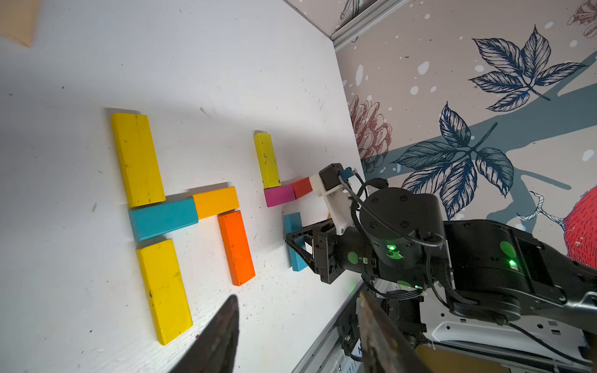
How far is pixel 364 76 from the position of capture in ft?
2.478

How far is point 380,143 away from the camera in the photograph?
2.449 ft

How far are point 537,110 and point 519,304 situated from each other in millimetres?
581

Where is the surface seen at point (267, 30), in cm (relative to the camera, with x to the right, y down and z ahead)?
(-6.5, -31.5, 46.0)

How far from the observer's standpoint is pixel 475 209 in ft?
1.985

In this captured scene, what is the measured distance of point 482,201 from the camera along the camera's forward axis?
59.4 cm

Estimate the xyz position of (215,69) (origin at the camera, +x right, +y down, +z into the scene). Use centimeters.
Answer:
(-13.0, -16.9, 33.0)

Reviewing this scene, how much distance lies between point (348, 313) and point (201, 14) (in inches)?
23.51

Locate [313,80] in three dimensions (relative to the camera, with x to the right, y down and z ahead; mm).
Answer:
(45, -267, 578)

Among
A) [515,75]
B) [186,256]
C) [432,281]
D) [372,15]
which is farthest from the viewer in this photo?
[372,15]

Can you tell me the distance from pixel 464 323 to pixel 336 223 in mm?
278

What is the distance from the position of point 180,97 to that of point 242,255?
0.215m

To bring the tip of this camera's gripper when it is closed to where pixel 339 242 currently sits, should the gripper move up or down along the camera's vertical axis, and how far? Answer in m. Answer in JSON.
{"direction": "down", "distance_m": 0.025}

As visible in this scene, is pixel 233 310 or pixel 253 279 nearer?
pixel 233 310

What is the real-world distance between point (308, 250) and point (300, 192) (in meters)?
0.106

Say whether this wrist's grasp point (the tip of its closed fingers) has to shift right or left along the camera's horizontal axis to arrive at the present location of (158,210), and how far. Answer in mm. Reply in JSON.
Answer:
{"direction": "left", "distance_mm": 145}

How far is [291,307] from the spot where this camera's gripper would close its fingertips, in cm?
29.4

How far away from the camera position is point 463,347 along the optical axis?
35.1cm

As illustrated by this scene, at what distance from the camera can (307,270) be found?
401mm

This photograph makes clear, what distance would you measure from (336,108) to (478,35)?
1.338 ft

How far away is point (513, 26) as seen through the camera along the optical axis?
0.523 meters

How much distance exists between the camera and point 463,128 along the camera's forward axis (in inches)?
23.81

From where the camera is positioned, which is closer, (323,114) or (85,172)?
(85,172)

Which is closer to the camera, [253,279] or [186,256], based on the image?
[186,256]

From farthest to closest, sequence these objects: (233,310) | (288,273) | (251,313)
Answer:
(288,273) > (251,313) > (233,310)

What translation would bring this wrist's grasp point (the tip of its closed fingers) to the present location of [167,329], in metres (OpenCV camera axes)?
(-0.128, 0.083, 0.109)

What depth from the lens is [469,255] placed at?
0.214 metres
